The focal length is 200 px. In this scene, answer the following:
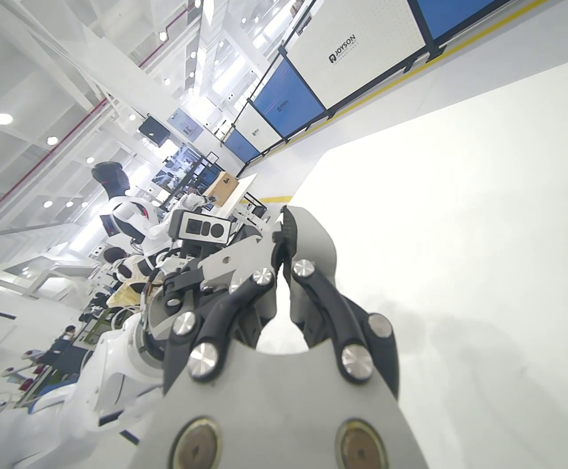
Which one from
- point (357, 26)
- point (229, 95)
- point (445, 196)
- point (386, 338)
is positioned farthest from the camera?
point (229, 95)

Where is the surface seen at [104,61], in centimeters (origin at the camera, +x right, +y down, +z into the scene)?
(-279.5, -231.8, 285.9)

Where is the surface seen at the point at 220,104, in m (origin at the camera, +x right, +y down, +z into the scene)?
(-1.890, -2.882, 4.892)

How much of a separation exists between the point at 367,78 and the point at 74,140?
5.050m

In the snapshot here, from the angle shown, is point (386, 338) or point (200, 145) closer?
point (386, 338)

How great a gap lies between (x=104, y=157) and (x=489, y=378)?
240.97 inches

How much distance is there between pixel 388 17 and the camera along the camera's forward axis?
6.236 feet

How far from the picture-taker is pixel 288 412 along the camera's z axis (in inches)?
1.86

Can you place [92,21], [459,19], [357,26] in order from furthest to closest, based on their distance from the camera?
[92,21] > [357,26] > [459,19]

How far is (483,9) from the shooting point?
159.8 centimetres

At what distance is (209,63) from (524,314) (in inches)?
241.45

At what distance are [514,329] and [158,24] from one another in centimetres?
555.1

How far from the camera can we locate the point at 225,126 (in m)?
4.987

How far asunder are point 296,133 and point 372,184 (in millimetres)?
3895

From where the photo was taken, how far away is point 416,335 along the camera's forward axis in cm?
21.5

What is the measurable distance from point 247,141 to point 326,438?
519.4 cm

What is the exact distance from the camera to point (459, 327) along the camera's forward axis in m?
0.194

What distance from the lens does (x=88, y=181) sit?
4290 mm

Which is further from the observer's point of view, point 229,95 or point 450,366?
point 229,95

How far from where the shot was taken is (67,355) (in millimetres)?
2369

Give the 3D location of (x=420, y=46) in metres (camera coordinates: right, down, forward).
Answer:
(1.232, -1.725, 1.964)

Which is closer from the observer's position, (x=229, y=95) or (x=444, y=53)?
(x=444, y=53)

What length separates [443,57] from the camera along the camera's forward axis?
1.807m
